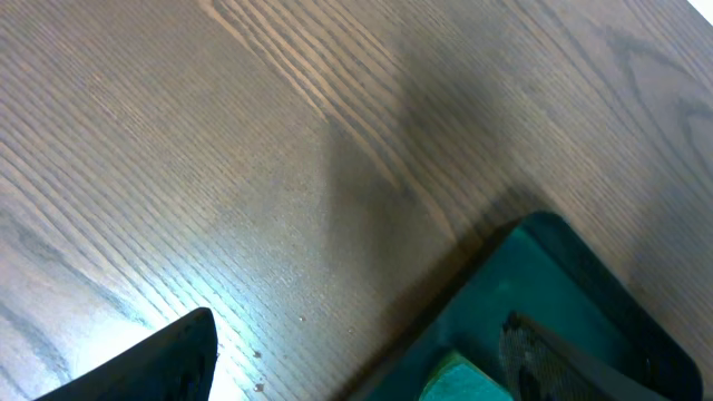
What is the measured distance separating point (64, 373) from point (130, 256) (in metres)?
0.080

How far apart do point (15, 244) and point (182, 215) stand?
0.102 meters

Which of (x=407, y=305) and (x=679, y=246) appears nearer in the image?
(x=407, y=305)

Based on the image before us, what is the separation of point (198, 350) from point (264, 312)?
172mm

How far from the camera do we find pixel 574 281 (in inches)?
11.32

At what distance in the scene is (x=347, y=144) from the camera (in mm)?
276

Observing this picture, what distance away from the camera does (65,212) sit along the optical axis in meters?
0.237

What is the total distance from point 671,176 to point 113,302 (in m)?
0.462

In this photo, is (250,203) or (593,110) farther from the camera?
(593,110)

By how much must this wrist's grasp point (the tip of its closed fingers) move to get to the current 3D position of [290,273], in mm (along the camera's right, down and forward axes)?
(-48, 17, 161)

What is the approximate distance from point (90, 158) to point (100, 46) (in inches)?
3.22

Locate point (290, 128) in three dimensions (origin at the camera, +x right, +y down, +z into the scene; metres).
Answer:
(-0.051, -0.054, 0.270)

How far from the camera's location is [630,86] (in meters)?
0.329

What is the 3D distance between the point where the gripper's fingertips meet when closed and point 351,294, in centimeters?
17.0

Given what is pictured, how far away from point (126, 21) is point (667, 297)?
486mm

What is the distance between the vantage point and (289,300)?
0.834 ft

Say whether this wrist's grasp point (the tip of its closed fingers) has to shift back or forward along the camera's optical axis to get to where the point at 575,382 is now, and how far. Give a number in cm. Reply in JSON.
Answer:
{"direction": "back", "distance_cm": 3.1}

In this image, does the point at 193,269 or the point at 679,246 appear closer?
the point at 193,269

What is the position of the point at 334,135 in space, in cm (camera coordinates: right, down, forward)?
(-1.9, -5.0, 27.5)

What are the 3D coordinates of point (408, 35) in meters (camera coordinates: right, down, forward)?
(0.040, -0.137, 0.297)

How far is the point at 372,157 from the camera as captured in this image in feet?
0.912

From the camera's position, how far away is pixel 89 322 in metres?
0.231

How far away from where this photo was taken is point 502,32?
31.3cm

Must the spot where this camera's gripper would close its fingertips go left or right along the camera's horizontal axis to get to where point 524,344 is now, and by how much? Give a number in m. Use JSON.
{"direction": "right", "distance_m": 0.039}

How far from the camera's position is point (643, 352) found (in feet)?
0.934
